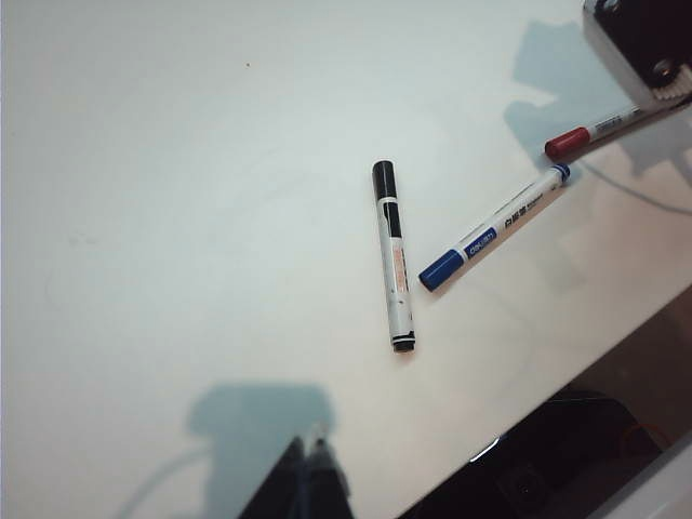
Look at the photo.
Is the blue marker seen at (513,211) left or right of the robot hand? Right
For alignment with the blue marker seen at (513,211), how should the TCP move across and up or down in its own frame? Right: 0.12 metres and down: 0.06 metres
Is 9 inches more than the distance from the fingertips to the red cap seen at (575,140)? Nope
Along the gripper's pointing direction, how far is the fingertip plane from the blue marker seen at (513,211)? 0.27 metres
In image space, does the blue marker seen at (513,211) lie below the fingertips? Nope
